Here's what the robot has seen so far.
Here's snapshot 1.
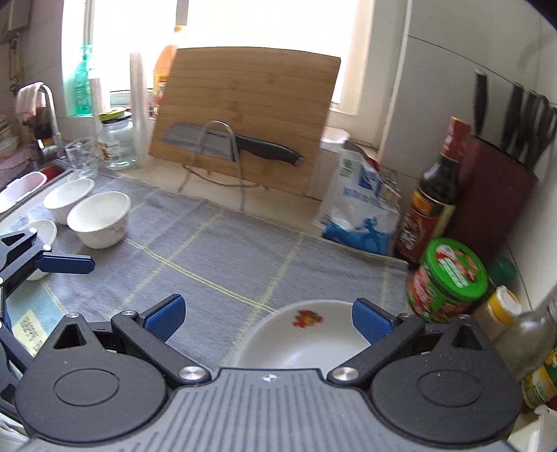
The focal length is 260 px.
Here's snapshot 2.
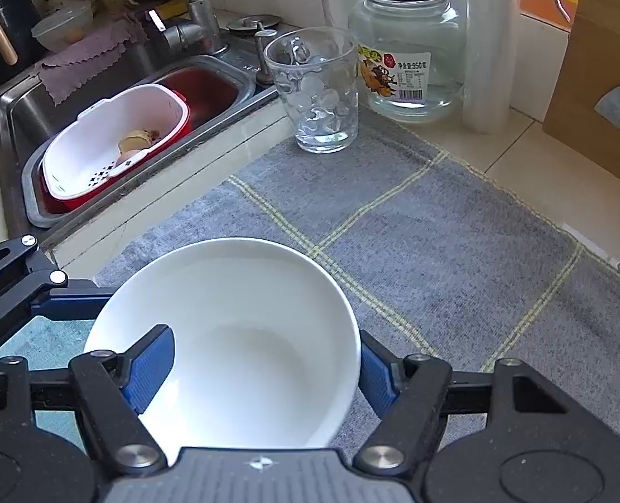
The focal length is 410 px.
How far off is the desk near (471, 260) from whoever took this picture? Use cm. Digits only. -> 28.0
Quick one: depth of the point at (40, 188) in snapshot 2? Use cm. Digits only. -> 45.2
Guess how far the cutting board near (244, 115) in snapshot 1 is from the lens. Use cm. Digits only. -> 41.5
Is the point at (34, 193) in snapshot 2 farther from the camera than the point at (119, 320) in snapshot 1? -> Yes
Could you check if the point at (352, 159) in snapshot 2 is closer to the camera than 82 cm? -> Yes
